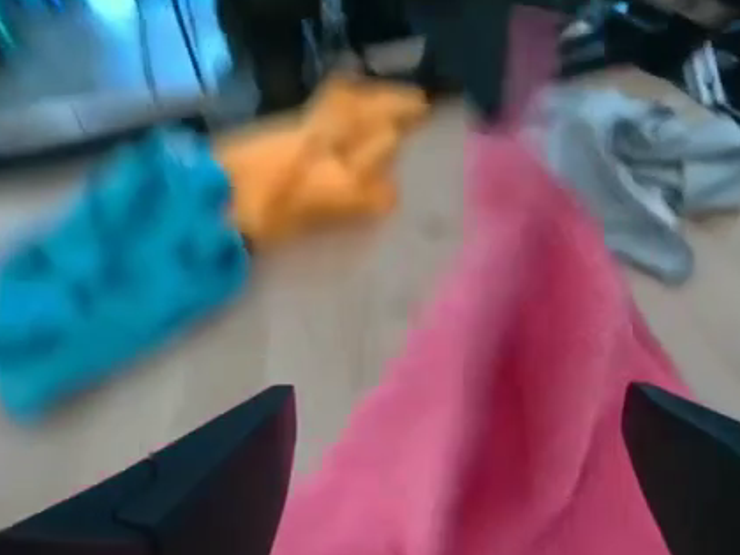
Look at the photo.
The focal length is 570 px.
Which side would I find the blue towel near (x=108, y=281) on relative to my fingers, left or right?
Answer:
Left
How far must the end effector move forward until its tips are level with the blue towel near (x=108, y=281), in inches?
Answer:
10.4 inches
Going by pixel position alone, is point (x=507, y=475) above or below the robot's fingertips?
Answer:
Below
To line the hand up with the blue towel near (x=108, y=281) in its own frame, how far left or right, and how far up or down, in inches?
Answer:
Left: 8.3 inches / down: 2.1 inches
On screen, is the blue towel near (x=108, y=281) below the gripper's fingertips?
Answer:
No
